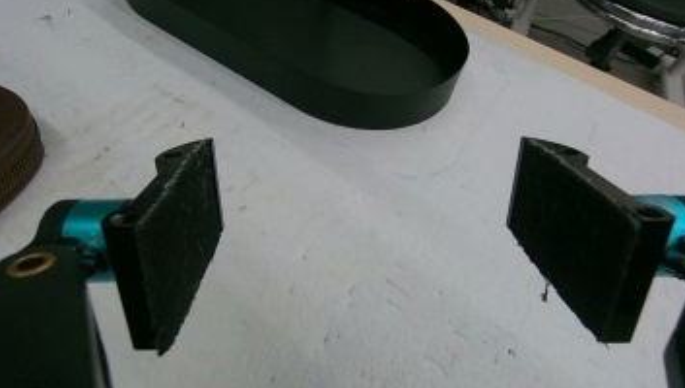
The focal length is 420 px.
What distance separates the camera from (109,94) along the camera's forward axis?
258mm

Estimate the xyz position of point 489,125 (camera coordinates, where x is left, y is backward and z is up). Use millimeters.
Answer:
(-104, -299, 49)

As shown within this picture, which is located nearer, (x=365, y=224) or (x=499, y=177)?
(x=365, y=224)

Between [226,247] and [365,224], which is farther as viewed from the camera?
[365,224]

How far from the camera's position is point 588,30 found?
186.9 cm

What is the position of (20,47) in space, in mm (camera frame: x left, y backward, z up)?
(215, -272, 98)

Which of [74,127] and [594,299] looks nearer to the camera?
[594,299]

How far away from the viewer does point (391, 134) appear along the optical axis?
0.904 ft

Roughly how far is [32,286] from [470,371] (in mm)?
174

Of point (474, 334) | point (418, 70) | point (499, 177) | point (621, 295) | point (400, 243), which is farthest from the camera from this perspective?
point (418, 70)

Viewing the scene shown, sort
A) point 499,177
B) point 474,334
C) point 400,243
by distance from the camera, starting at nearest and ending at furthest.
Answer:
point 474,334 → point 400,243 → point 499,177

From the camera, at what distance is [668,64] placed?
64.76 inches

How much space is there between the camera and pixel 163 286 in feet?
0.263

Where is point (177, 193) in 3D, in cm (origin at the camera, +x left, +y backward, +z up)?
(3.4, -8.7, 0.0)

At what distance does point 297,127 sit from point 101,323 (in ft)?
0.498

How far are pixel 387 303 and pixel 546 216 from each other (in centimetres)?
11.4

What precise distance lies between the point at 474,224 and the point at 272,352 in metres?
0.131

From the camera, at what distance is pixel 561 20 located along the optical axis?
1.899 metres

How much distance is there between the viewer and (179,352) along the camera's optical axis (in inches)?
6.76

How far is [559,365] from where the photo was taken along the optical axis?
195mm

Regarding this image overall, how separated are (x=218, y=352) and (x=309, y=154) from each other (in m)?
0.123

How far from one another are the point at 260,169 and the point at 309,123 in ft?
0.166

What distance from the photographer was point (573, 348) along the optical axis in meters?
0.202
